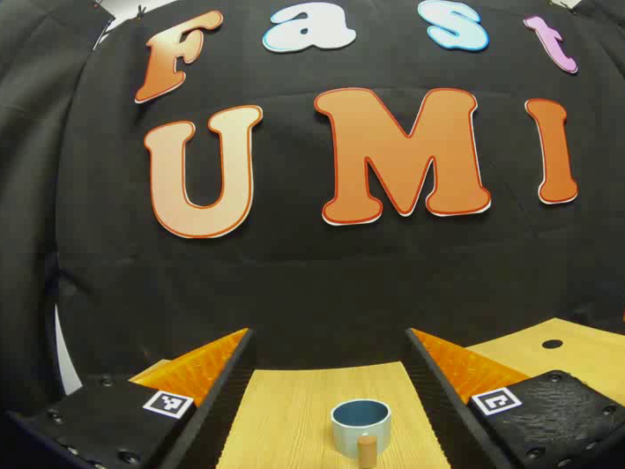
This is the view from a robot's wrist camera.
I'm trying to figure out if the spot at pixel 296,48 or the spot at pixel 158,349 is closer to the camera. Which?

the spot at pixel 296,48

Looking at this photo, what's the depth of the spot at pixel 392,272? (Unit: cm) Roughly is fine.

57 cm

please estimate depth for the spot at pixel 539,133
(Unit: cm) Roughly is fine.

48 cm

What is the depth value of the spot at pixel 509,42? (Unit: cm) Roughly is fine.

45 cm

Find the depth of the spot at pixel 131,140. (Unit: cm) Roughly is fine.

58 cm

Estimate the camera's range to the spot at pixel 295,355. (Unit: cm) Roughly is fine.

61 cm

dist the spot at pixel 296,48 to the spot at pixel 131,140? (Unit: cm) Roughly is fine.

50 cm

